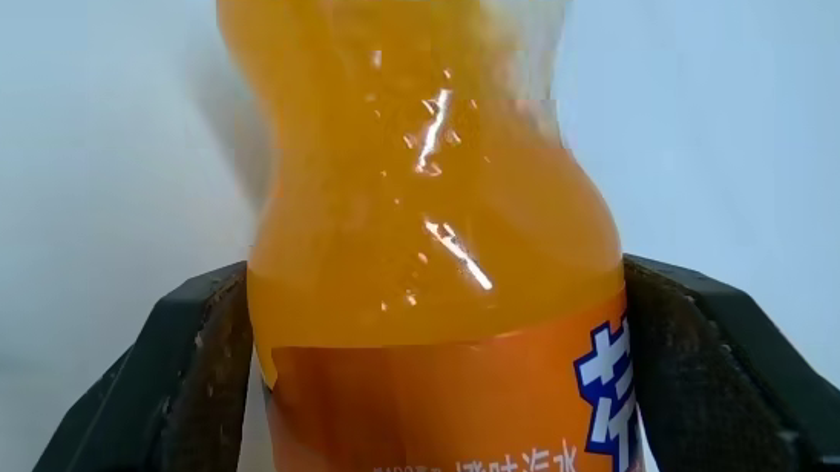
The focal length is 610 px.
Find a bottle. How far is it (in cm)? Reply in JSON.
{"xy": [437, 267], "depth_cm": 7.5}
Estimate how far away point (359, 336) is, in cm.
7.4
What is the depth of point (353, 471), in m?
0.074
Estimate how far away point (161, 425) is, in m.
0.061
